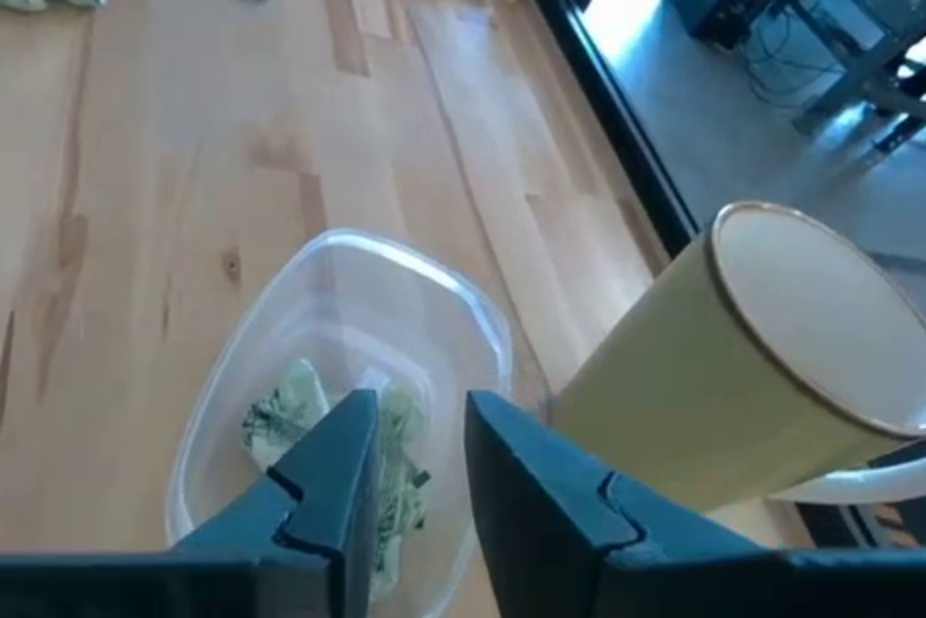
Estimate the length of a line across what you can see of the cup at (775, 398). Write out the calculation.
True size ≈ 12.5 cm
Opposite edges: (651, 288), (890, 501)
Apparent size = sqrt((890 - 651)^2 + (501 - 288)^2) = 320 px
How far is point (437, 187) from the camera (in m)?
0.372
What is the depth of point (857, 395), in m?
0.193
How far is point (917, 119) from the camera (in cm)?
286.0
